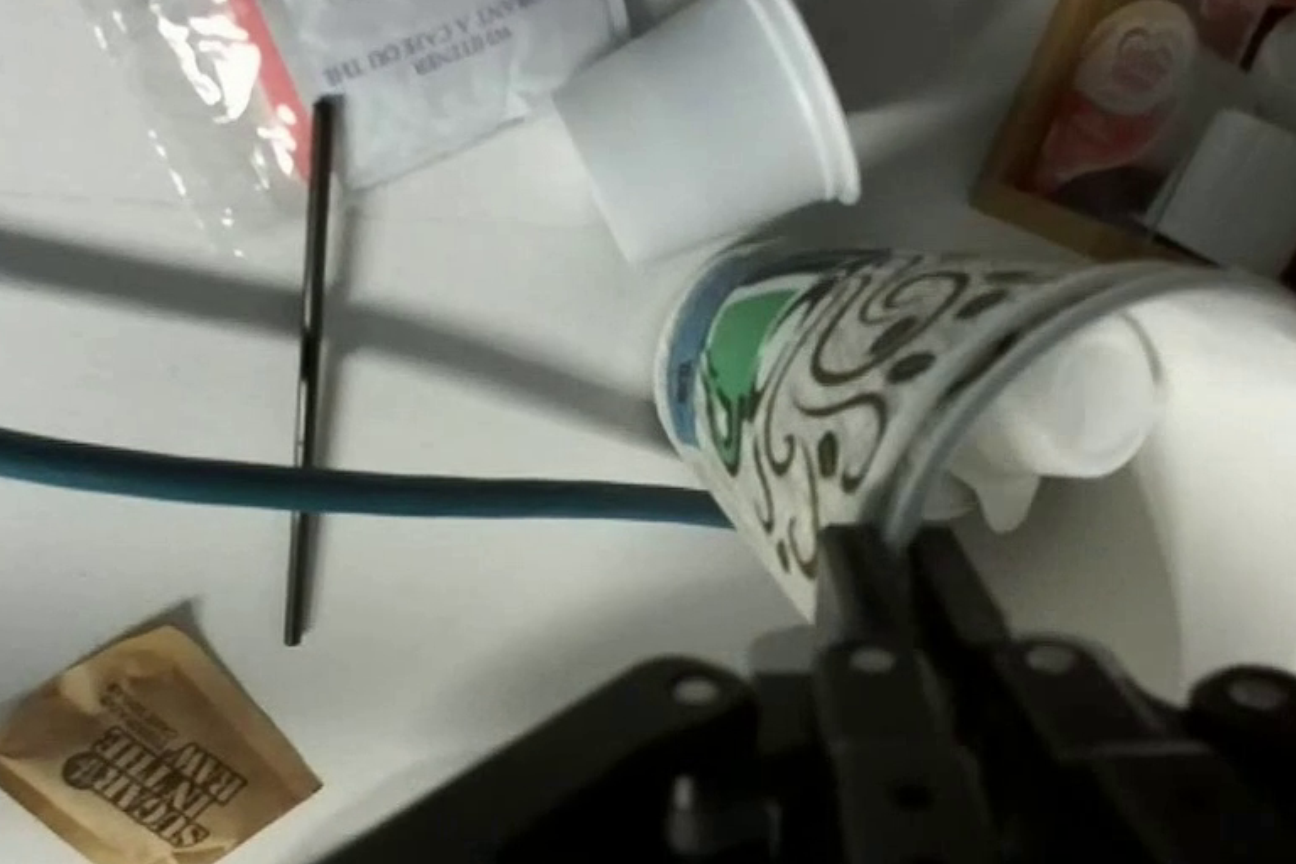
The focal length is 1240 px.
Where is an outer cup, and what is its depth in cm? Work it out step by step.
Position in the image: (701, 115)
Opposite edges: (585, 167), (823, 66)
Span in pixels = sqrt((823 - 585)^2 + (167 - 66)^2) = 259 px
True span ≈ 4.4 cm
Depth = focal length * true span / span in pixels = 1240 * 4.4 / 259 = 21.1 cm
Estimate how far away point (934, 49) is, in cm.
26.6
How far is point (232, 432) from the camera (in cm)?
25.0
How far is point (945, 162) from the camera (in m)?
0.28
